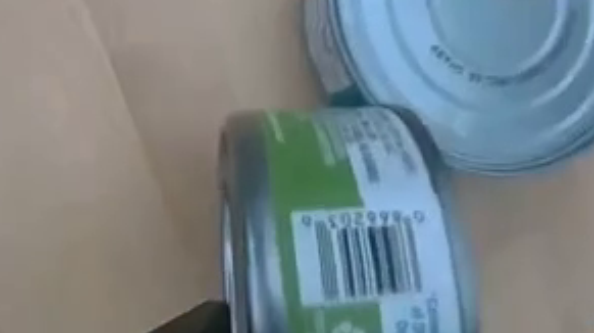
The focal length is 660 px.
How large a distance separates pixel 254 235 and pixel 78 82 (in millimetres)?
90

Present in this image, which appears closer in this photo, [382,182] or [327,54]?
[382,182]

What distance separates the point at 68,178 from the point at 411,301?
0.104m

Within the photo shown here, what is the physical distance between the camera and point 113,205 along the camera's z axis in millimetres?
170

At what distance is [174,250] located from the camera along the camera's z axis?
0.173 m

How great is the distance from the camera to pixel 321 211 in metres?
0.100

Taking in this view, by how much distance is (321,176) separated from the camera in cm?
10.4

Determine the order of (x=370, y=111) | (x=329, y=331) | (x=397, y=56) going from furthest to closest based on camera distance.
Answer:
(x=397, y=56) → (x=370, y=111) → (x=329, y=331)

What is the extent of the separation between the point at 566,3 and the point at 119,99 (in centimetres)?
11.3

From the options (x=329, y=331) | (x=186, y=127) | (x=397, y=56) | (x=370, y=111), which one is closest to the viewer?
(x=329, y=331)

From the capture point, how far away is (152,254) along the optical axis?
0.172 meters

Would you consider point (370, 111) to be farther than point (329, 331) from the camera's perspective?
Yes

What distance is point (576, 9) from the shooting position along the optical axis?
0.159 m

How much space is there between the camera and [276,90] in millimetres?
178

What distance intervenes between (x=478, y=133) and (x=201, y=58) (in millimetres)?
73

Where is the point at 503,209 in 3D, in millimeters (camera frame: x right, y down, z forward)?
(61, 13, 189)

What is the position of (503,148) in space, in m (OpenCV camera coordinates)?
(0.049, -0.004, 0.154)

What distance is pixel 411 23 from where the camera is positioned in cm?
15.3

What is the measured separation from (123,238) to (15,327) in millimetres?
33

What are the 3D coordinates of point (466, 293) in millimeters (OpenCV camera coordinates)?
(26, 20, 99)

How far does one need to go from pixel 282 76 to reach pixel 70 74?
5.2 centimetres

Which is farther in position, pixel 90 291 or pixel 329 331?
pixel 90 291

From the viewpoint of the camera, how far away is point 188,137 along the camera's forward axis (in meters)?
0.174
